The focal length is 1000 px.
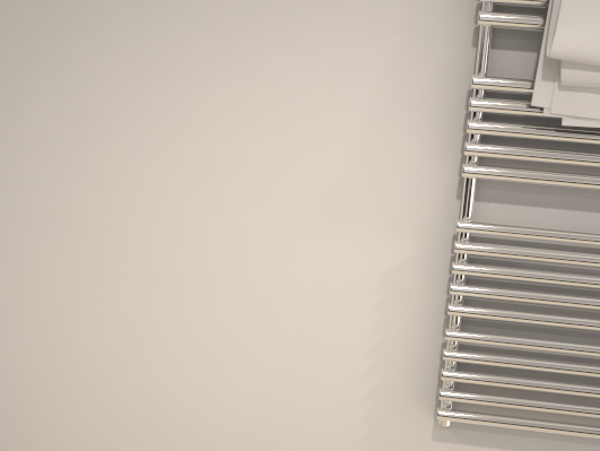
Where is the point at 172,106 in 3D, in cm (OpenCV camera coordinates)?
(-21, -19, 160)

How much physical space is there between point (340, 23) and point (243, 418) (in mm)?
697

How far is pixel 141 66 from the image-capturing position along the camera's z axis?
1586 millimetres

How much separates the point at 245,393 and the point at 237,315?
141mm

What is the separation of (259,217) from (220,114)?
18cm

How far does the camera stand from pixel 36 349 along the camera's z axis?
1757 millimetres

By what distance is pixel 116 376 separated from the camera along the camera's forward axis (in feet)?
5.76

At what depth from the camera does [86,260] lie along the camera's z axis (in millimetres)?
1697

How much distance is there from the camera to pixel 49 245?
1697mm

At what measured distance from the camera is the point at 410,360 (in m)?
1.69

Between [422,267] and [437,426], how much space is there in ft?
0.92

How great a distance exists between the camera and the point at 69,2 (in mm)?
1567

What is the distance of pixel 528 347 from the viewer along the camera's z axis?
63.5 inches

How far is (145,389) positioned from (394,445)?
44 centimetres

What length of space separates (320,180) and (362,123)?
0.38 feet

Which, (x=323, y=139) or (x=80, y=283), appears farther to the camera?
(x=80, y=283)

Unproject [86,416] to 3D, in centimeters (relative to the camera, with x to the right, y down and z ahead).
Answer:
(-37, 33, 179)

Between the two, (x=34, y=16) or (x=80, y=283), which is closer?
(x=34, y=16)

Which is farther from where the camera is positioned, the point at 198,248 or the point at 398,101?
the point at 198,248

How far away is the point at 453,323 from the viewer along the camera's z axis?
5.36 feet

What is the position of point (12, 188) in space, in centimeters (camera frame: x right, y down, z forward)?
(-48, -6, 167)
